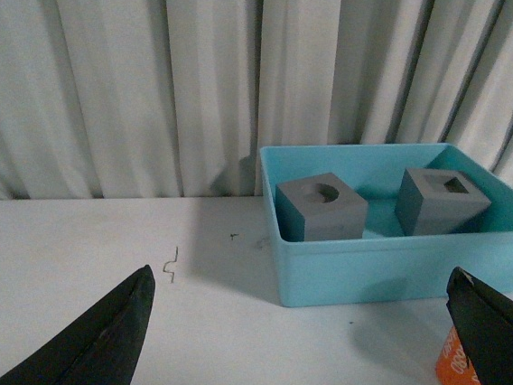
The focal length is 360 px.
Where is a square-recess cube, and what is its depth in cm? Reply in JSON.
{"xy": [438, 201], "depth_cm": 46.8}
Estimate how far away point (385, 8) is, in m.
0.488
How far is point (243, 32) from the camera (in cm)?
48.1
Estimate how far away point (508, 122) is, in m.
0.585
